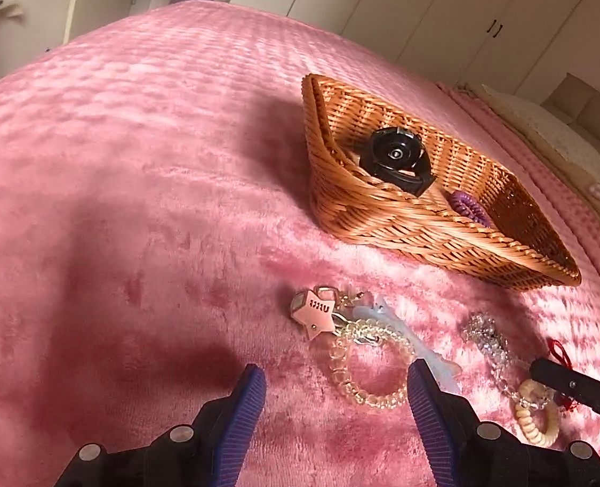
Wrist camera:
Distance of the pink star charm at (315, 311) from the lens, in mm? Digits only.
156
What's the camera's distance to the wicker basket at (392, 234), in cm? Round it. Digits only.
20
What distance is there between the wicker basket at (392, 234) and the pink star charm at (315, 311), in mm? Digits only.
76
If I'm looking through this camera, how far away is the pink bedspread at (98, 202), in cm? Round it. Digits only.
16
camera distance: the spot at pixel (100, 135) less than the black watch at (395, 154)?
yes
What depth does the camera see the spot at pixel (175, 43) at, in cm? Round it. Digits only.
42
